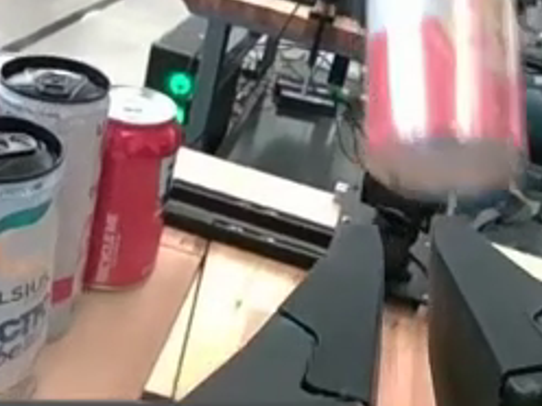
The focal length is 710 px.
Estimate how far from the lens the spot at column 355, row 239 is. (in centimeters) Around 9.7 cm.
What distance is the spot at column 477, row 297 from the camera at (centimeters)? Around 7.8 cm.
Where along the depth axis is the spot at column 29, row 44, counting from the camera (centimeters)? Around 317.7 cm.
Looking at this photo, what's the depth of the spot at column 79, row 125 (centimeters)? Around 35.5 cm.
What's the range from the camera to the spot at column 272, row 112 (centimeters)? Around 287.1 cm.
